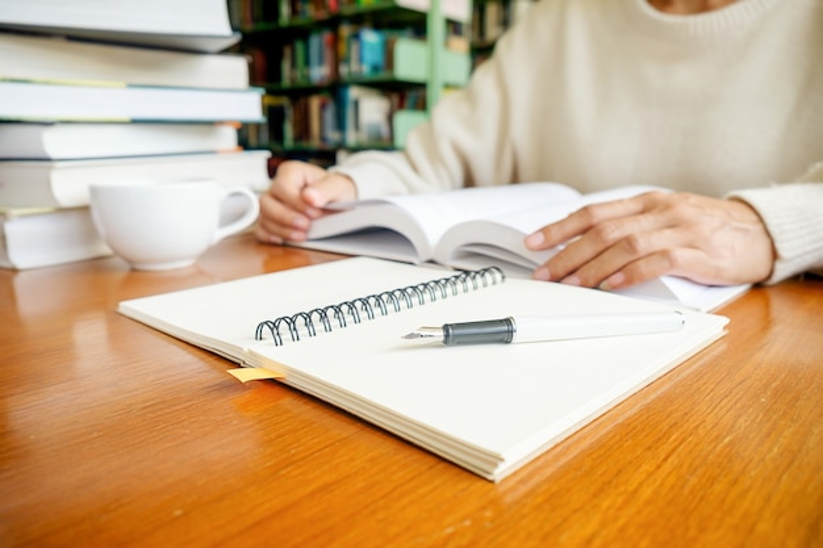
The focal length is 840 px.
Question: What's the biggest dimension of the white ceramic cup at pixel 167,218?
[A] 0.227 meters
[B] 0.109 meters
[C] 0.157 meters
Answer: [B]

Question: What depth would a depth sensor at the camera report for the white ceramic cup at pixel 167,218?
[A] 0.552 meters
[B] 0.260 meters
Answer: [A]

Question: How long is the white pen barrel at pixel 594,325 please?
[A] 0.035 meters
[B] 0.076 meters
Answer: [B]

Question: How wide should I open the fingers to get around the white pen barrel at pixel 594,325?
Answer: 0.010 meters

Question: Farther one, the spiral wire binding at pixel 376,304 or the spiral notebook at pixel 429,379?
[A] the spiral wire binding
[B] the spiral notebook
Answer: [A]

